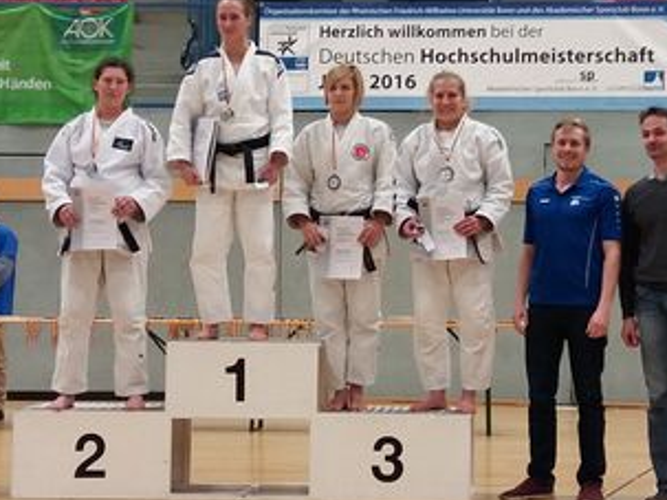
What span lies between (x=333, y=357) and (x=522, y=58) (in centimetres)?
701

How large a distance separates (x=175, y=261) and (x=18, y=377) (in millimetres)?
1919

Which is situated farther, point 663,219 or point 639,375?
point 639,375

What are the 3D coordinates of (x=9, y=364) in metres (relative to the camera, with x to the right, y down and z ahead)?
(-3.18, 1.12, 15.76)

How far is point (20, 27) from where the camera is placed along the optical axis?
600 inches

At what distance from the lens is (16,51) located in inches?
601

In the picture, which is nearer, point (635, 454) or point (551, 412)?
point (551, 412)

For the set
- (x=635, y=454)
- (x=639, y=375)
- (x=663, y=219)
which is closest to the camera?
(x=663, y=219)

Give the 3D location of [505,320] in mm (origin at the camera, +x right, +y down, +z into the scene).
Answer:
(1667, 680, 15220)

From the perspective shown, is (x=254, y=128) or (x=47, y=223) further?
(x=47, y=223)

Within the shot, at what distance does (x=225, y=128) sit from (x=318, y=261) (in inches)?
33.6

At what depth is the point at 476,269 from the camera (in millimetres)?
8190

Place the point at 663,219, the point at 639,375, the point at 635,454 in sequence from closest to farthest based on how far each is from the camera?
the point at 663,219
the point at 635,454
the point at 639,375

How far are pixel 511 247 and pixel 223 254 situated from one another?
7304 mm

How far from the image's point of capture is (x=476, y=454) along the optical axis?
34.5 feet

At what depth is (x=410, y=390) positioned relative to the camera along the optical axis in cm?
1522

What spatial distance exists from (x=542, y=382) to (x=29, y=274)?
8.84m

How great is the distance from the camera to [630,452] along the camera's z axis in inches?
428

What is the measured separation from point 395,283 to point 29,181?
367cm

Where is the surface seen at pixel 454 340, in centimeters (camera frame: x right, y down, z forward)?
(109, 81, 1413)

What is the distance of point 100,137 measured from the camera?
824 centimetres

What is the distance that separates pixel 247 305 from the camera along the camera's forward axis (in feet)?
26.9

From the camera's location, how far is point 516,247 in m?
15.1
